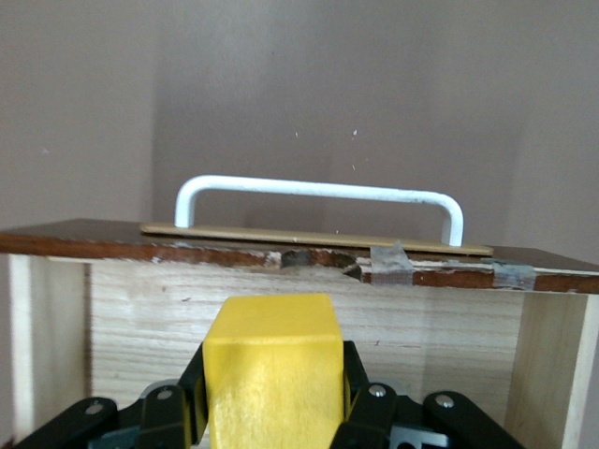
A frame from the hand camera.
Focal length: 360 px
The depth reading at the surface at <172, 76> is 329 millimeters.
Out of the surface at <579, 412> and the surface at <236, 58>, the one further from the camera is the surface at <236, 58>.
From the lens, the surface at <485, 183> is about 356 millimeters away.
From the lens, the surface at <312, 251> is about 189 millimeters away.
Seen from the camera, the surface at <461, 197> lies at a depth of 358 millimeters.
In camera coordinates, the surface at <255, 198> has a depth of 352 millimeters.
